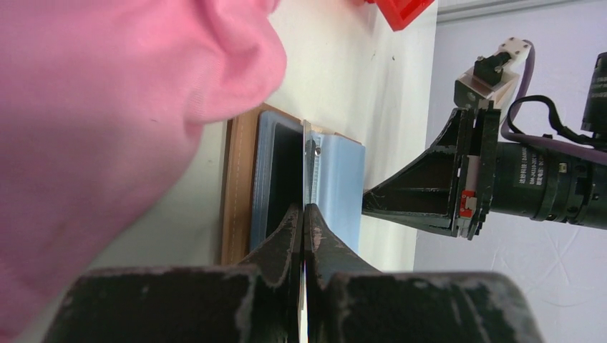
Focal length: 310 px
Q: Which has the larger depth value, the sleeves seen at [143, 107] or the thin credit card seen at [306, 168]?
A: Of the sleeves seen at [143, 107] and the thin credit card seen at [306, 168], the one sitting further away is the thin credit card.
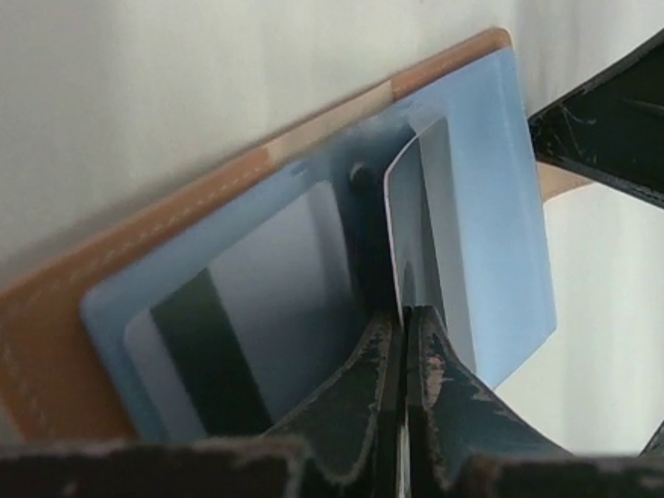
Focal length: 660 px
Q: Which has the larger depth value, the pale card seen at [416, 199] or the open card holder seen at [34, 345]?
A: Of the pale card seen at [416, 199] and the open card holder seen at [34, 345], the one sitting further away is the pale card.
